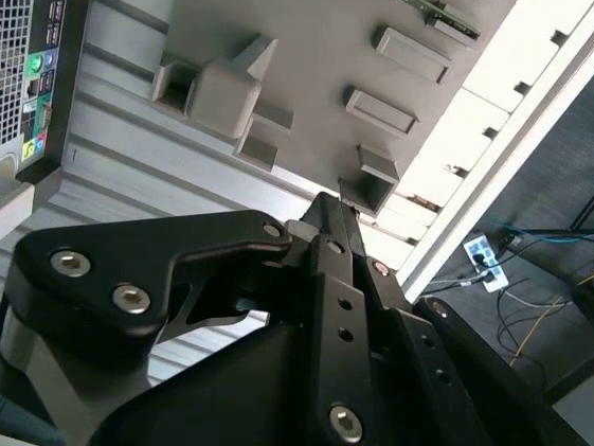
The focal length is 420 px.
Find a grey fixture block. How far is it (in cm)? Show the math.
Position in the image: (408, 52)
Edges: (380, 38), (445, 73)
Apparent size = √((445 - 380)² + (73 - 38)²) = 74 px
True size ≈ 5.5 cm
Depth = focal length × true size / apparent size = 420 × 5.5 / 74 = 31.2 cm
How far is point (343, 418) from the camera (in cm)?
6.7
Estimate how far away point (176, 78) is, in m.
0.316
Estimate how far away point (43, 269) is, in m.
0.070
